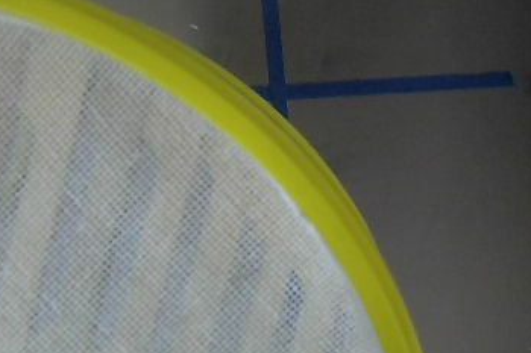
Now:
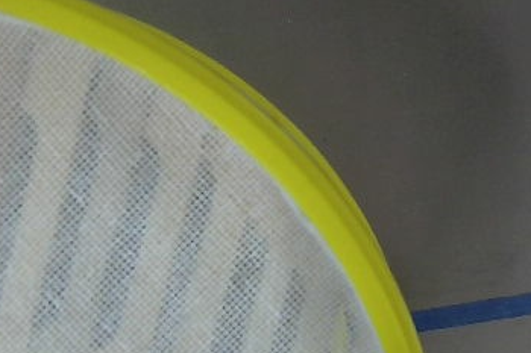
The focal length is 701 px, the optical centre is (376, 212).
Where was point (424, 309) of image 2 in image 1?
hidden
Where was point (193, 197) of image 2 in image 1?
moved
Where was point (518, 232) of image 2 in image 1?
hidden
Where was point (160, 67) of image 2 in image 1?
moved
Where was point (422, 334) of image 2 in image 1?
hidden
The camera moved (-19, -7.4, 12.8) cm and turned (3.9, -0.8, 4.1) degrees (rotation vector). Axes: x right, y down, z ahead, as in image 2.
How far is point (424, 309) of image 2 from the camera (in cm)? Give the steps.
Match in image 1: hidden, so can't triangulate
Depth ~ 30.8 cm
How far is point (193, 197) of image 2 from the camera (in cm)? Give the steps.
Match in image 1: it moved, so can't triangulate
Depth ~ 16.1 cm
